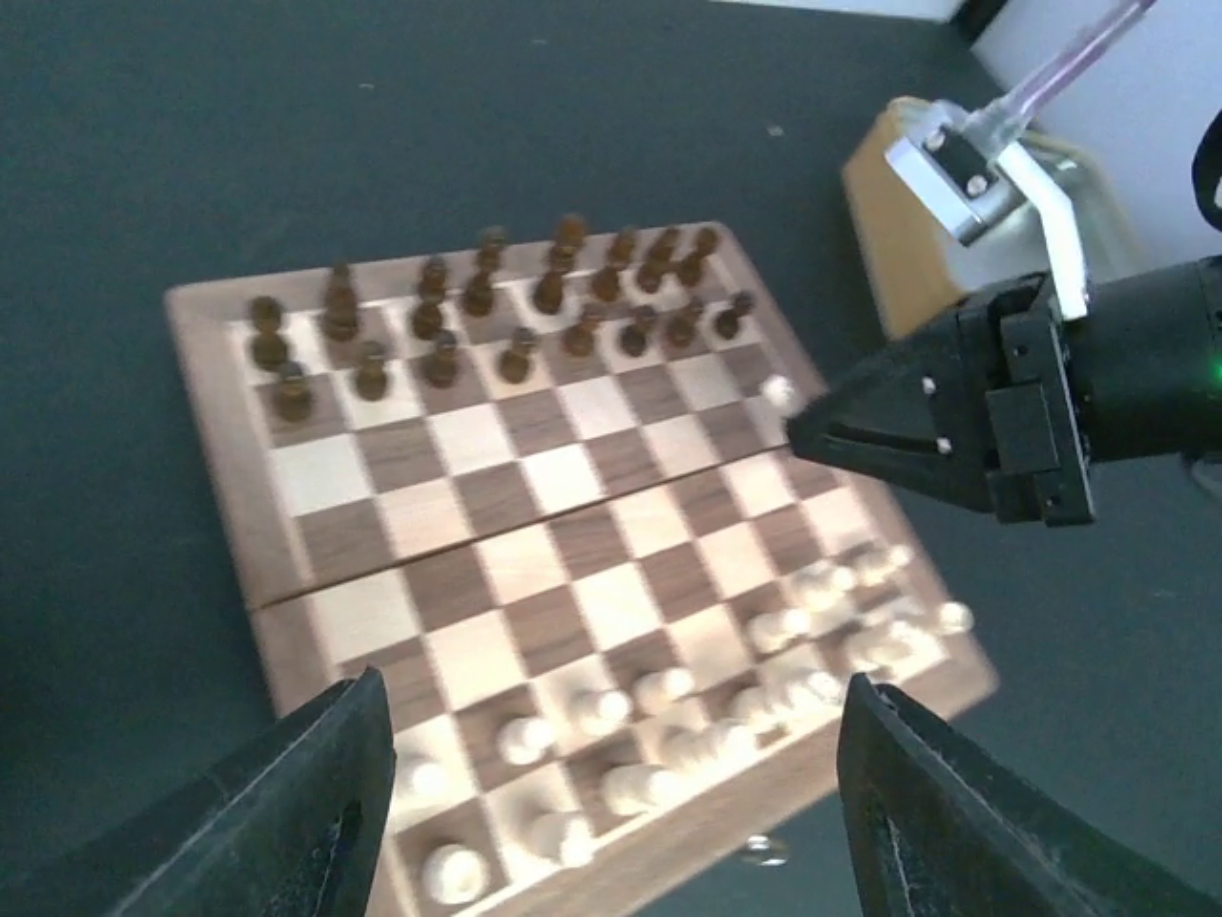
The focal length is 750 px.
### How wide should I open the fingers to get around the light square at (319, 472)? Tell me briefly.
About 3.1 cm.

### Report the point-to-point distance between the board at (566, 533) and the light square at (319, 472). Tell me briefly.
Around 10.0 cm.

